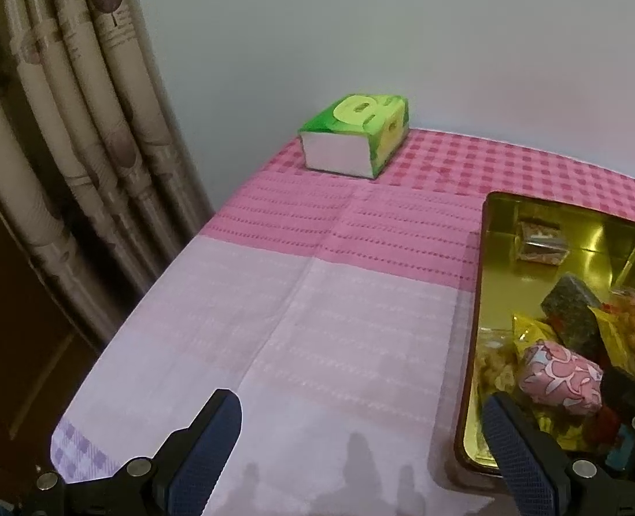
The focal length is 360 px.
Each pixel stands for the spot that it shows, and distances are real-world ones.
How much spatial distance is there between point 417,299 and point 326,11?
0.435 metres

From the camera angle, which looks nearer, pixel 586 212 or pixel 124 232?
pixel 586 212

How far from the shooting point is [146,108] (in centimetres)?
65.3

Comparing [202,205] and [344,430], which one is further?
[202,205]

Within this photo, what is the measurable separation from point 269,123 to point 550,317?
1.856ft

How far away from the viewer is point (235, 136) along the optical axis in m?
0.685

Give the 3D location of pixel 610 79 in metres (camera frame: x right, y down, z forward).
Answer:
(0.361, -0.248, 0.298)

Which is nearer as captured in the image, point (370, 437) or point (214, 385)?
point (370, 437)

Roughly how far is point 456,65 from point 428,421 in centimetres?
43.9

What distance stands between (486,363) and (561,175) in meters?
0.311

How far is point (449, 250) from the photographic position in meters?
0.305

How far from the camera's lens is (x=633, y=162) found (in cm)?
34.2

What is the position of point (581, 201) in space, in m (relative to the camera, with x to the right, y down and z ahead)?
(0.303, -0.076, 0.329)

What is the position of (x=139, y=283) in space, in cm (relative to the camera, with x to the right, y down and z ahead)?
(-41.0, 4.9, 74.2)

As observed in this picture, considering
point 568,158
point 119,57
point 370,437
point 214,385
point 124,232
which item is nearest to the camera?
point 370,437

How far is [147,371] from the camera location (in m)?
0.266

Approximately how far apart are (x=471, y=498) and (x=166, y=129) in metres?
0.825

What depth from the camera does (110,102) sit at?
0.586m

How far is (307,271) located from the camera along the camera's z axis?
12.41 inches

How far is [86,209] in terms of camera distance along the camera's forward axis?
1.954ft

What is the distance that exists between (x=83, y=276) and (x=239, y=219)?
0.463 meters

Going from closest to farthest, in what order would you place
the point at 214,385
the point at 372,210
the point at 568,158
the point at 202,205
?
the point at 214,385
the point at 372,210
the point at 568,158
the point at 202,205

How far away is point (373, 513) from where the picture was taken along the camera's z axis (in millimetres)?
163
